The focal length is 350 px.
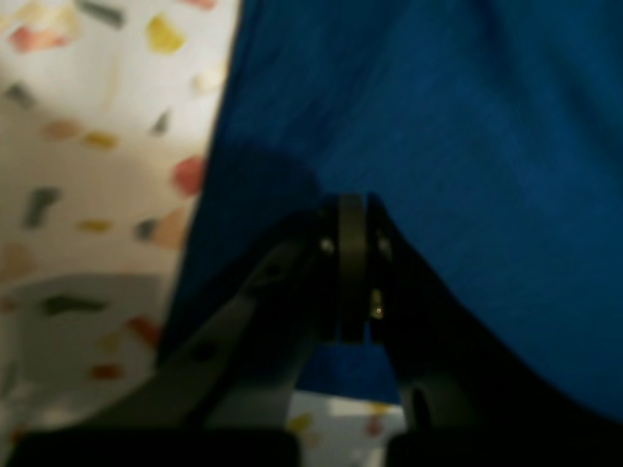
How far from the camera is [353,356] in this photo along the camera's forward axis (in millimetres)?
134

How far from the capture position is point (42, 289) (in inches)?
5.15

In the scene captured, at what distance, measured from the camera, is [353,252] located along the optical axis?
0.308 ft

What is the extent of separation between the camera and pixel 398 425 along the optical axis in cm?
13.6

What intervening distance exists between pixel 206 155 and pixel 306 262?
0.071 meters

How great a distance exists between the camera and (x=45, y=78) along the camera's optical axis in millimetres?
129

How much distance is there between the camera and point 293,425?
134 mm

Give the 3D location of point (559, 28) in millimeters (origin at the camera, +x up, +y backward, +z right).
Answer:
(88, -140, 106)

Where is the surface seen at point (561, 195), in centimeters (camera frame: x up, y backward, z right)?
(1.6, -13.9, 10.6)

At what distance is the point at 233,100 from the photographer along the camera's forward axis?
135mm

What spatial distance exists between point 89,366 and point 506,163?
17.5 cm

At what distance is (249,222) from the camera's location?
0.440ft

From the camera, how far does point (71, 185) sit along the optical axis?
0.431 ft

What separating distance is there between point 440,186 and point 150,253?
4.43 inches

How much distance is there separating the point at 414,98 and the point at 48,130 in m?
0.132

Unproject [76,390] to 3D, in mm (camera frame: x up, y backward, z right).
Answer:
(-55, -130, -81)

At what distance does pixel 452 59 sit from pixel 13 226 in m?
0.172

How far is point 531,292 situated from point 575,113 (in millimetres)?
79
